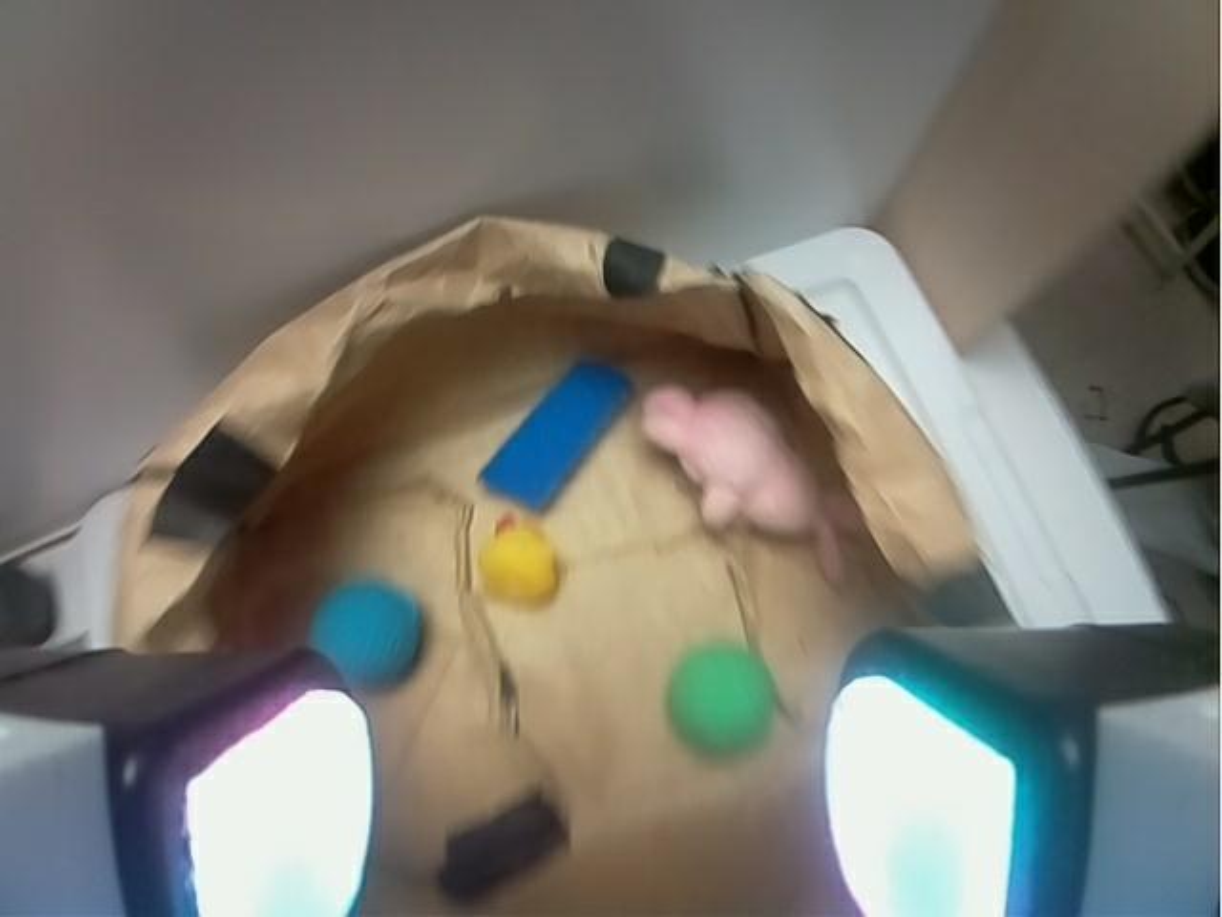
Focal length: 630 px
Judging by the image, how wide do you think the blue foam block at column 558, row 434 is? 2.8 cm
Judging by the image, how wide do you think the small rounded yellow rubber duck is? 3.1 cm
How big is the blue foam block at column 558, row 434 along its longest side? 7.0 cm
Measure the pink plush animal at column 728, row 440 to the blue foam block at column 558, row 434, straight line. 7.1 cm
